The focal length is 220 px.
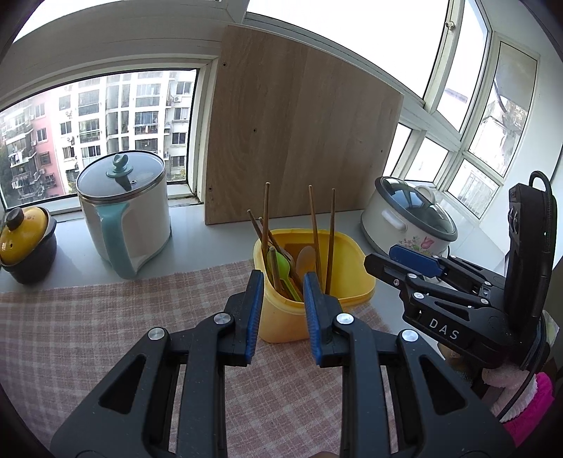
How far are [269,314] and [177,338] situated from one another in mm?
178

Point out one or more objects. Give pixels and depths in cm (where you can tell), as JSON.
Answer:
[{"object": "small yellow-lidded pot", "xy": [24, 243]}, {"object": "pink checked cloth", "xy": [88, 334]}, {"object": "yellow plastic tub", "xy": [352, 282], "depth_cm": 28.7}]

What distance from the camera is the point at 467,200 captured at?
1.177 meters

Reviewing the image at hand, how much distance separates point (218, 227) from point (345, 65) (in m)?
0.477

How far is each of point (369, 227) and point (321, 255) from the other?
259mm

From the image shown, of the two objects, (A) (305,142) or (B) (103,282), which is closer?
(B) (103,282)

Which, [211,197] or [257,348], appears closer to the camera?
[257,348]

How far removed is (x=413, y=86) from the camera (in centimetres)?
65.4

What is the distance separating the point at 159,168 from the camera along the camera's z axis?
307 mm

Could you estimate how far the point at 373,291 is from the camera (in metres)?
0.232

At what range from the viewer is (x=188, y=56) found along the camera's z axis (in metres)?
0.287

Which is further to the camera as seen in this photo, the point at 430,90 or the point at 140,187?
the point at 430,90

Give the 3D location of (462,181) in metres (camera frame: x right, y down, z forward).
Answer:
(1.365, -0.304, 1.194)

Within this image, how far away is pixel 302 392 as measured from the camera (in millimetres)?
232

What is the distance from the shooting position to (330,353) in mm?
65

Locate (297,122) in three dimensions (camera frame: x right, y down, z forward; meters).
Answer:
(0.032, -0.211, 0.426)

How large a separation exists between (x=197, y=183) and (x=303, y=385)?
472 mm

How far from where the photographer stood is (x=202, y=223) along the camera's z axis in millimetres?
455
